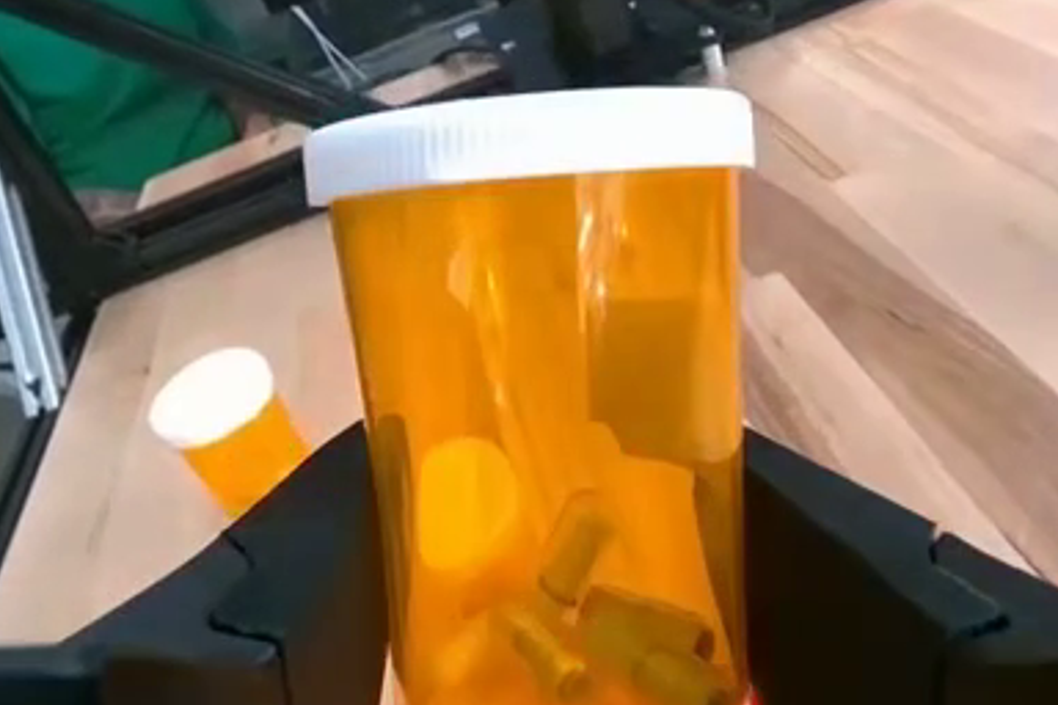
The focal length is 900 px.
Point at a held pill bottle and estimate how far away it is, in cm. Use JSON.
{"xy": [546, 466], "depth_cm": 7.8}
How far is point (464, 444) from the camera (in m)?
0.079
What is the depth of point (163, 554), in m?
0.358
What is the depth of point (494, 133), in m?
0.073
